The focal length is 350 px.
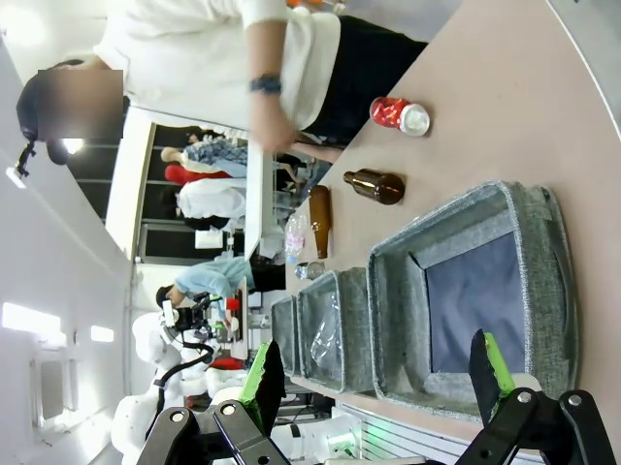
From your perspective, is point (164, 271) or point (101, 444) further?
point (164, 271)

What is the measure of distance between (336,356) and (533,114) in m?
0.623

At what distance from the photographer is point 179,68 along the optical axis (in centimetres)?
68.6

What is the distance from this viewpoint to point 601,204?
233 millimetres

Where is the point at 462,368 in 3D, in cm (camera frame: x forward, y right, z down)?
(40.0, 19.8, 15.9)

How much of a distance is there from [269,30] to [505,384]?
2.181 feet

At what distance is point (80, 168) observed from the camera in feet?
17.318

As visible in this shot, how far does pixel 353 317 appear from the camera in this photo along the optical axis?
577 millimetres

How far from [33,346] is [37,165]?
55.72 inches

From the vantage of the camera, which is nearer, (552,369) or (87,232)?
(552,369)

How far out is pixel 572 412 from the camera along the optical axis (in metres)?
0.065

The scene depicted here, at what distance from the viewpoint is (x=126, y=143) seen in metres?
5.707

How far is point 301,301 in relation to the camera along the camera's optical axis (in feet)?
2.806

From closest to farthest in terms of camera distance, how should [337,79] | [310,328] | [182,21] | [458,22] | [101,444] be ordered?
1. [458,22]
2. [182,21]
3. [337,79]
4. [310,328]
5. [101,444]

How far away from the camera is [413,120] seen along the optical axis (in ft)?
1.596

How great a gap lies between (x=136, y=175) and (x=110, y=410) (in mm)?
3891

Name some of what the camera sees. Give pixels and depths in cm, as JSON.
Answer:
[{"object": "Can basket", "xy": [388, 281], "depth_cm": 51.4}, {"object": "red can", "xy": [392, 112], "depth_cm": 51.5}]

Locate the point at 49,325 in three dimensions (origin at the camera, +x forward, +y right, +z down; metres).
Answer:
(2.415, -2.192, 0.701)
